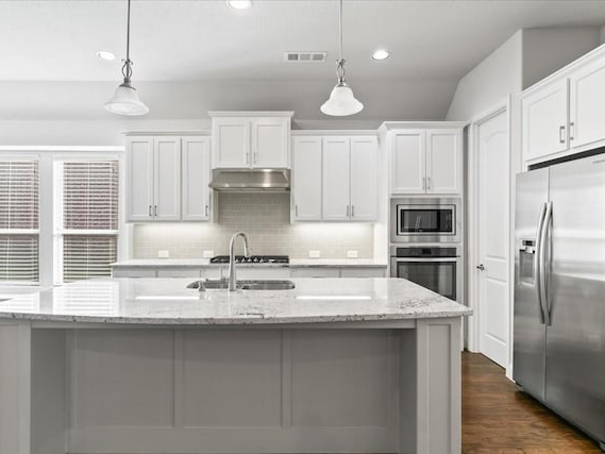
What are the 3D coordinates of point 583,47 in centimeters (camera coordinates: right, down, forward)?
(229, -147, 368)

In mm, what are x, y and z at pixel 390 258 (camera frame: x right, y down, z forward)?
(904, 327, 4578)

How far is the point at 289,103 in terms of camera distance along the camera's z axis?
16.6 ft

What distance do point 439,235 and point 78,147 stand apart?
13.9 feet

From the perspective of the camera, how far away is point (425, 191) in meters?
4.59

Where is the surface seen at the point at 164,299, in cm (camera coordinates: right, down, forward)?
(-71, 37, 227)

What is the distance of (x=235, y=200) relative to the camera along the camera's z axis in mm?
5204

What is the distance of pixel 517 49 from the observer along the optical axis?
374cm

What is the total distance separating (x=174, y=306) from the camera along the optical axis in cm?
208

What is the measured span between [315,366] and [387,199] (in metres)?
2.57

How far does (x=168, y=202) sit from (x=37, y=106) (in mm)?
1899

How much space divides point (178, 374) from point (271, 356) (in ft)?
1.68

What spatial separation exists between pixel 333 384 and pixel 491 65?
11.0 ft

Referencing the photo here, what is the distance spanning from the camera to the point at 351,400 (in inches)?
95.3

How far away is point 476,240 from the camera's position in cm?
455

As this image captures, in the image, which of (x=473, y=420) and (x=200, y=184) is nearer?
(x=473, y=420)

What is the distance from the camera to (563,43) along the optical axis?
3669 millimetres

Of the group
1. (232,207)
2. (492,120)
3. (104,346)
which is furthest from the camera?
(232,207)

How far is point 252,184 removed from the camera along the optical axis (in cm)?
467

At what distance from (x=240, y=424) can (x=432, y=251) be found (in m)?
2.87

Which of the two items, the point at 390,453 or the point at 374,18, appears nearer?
the point at 390,453

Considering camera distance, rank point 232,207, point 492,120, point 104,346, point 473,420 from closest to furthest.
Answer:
point 104,346
point 473,420
point 492,120
point 232,207

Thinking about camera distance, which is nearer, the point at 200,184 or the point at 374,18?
the point at 374,18
